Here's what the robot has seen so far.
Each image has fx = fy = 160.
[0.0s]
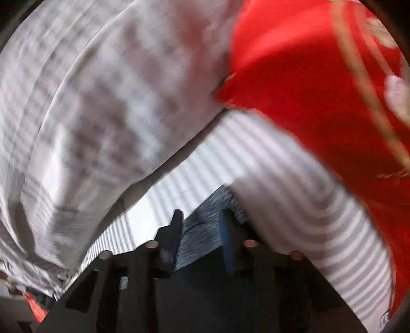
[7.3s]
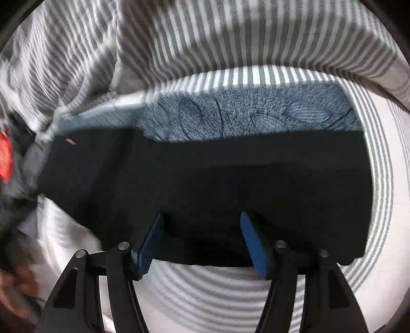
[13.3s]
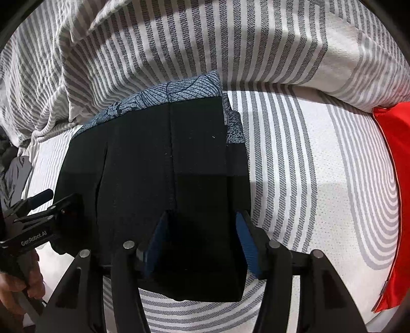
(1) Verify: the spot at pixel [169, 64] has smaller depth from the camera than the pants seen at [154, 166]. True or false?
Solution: false
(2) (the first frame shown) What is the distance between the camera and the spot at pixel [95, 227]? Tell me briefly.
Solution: 20.8 cm, roughly.
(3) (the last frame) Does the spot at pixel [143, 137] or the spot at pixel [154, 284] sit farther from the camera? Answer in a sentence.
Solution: The spot at pixel [143, 137] is farther.
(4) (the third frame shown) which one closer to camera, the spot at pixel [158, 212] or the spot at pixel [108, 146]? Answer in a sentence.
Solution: The spot at pixel [158, 212] is the nearer one.
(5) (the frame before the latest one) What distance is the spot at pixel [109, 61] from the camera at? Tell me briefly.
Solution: Around 14.5 cm.
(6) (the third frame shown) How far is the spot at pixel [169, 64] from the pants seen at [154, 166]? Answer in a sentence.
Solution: It comes to 13.5 cm.
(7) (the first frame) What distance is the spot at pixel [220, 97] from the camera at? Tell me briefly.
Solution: Roughly 14.9 cm from the viewpoint.
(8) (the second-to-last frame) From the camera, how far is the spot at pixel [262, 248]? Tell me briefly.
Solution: Depth: 6.8 cm.
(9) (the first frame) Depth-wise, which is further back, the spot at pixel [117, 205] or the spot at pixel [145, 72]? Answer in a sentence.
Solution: It would be the spot at pixel [117, 205].
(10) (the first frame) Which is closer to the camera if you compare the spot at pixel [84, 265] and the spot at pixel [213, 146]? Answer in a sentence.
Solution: I'd say the spot at pixel [213, 146].
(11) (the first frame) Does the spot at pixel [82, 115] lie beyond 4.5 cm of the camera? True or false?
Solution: true
